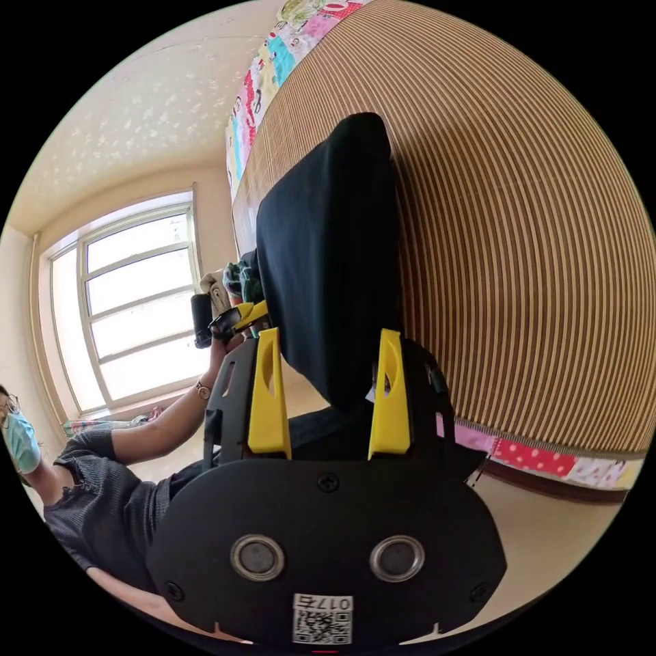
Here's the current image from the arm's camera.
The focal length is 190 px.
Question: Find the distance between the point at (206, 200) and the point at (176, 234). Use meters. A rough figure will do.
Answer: Measured in 3D, the distance from the point at (206, 200) to the point at (176, 234) is 0.5 m.

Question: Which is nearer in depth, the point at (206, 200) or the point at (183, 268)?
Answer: Of the point at (206, 200) and the point at (183, 268), the shallower in depth is the point at (206, 200).

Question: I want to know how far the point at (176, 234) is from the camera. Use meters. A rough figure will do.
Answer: The point at (176, 234) appears at a camera distance of 1.3 m.

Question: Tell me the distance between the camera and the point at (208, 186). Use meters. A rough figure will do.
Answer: From where the picture was taken, the point at (208, 186) is about 1.2 m away.

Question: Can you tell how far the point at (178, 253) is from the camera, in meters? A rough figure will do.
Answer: Looking through the camera, the point at (178, 253) is about 1.4 m away.

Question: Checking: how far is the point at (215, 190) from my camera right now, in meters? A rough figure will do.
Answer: The point at (215, 190) appears at a camera distance of 1.2 m.

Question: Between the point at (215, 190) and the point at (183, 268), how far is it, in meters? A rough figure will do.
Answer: A string stretched from the point at (183, 268) to the point at (215, 190) would measure 0.8 m.

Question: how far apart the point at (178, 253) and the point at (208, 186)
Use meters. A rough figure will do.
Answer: The Euclidean distance from the point at (178, 253) to the point at (208, 186) measures 0.7 m.

